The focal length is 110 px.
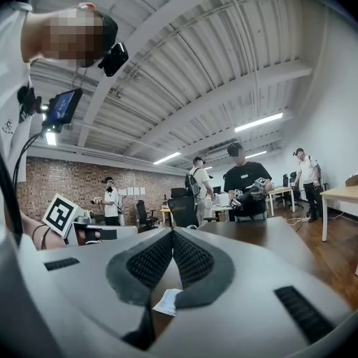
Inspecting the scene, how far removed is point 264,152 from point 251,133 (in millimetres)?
1402

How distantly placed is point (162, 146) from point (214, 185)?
3.347m

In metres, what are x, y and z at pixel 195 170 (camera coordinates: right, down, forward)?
(0.326, -0.173, 2.083)

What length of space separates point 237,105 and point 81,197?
479.4cm

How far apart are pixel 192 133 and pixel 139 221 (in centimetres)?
350.6

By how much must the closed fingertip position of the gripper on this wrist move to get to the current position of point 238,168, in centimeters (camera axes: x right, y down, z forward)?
(70.7, -17.3, 103.7)

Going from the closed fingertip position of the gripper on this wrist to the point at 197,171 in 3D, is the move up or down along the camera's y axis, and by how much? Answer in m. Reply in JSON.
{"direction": "up", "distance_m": 0.205}

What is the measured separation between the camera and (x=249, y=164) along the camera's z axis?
108.4 centimetres

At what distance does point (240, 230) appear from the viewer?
2.439 feet

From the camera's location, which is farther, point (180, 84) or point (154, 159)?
point (154, 159)

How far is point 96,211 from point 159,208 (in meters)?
2.616

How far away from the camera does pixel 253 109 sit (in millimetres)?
2194

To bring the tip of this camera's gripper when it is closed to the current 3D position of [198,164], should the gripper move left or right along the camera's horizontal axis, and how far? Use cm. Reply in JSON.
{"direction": "right", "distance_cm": 40.9}

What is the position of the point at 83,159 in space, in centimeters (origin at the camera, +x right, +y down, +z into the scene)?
(-288.4, -57.6, 248.4)

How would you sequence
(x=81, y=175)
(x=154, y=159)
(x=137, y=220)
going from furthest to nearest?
(x=154, y=159) > (x=137, y=220) > (x=81, y=175)

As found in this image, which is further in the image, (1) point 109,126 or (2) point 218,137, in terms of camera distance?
(2) point 218,137

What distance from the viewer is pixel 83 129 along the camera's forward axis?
5.236ft

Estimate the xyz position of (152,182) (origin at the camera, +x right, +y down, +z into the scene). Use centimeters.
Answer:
(-120.0, 17.4, 462.4)

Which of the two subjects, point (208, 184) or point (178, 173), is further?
point (178, 173)

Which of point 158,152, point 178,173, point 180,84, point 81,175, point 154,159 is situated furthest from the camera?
point 178,173

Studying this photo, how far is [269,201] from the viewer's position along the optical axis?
3.233 m

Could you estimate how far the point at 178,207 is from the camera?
1580 mm

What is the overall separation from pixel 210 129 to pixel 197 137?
0.538 metres

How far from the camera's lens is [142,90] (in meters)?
1.492

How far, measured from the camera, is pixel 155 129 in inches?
100.02

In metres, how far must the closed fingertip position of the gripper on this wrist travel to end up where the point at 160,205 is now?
4.786

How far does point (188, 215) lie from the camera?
5.236ft
